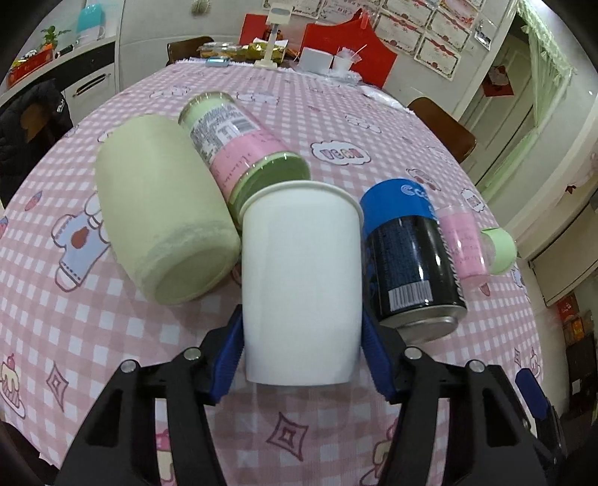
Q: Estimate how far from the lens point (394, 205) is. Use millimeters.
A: 152mm
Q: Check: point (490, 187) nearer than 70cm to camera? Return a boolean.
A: false
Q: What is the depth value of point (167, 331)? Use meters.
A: 0.116m
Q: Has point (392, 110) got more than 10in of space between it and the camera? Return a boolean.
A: true
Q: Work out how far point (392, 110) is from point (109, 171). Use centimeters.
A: 71.2cm
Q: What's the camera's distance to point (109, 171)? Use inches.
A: 3.5in
